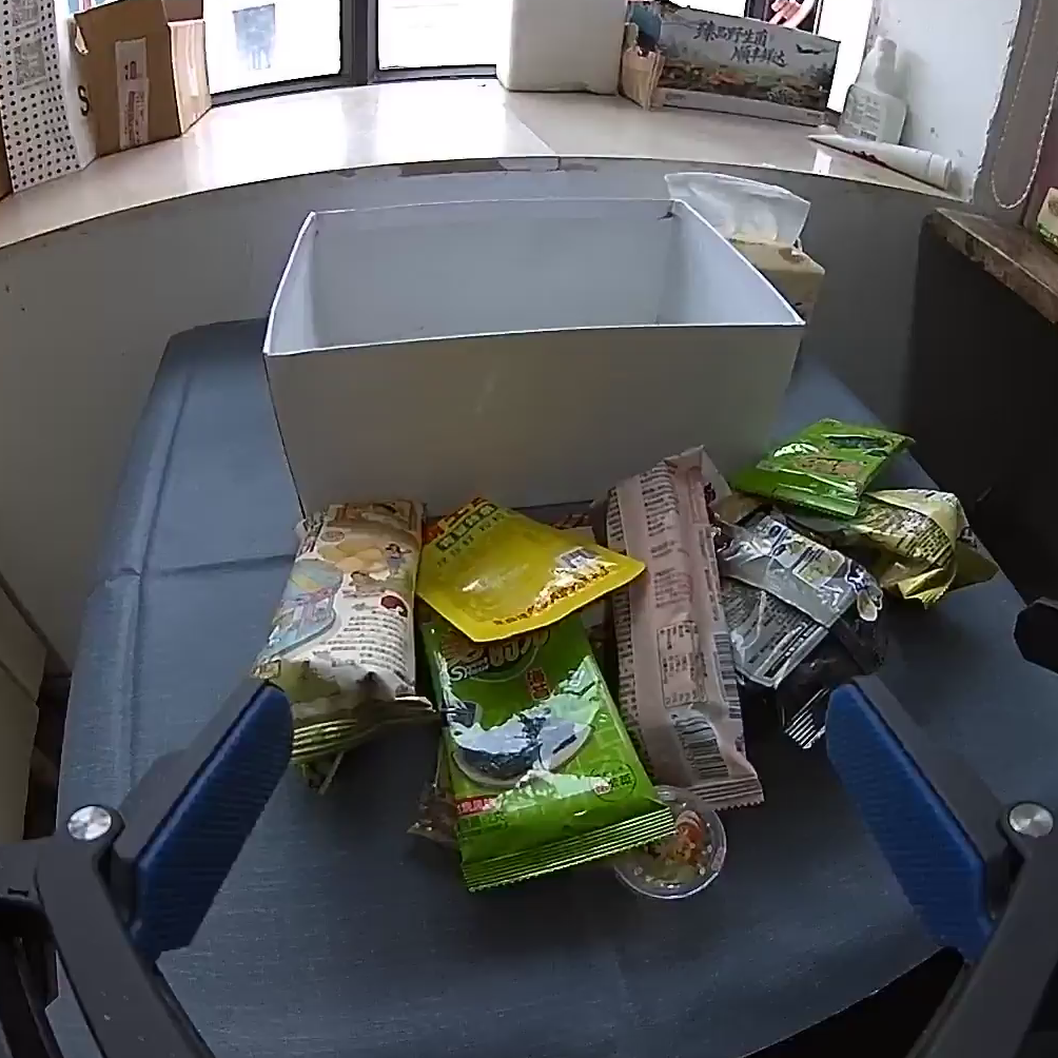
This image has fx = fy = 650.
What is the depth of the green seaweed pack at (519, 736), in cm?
25.6
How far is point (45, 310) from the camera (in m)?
0.45
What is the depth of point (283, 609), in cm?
23.2
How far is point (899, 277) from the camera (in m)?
0.72
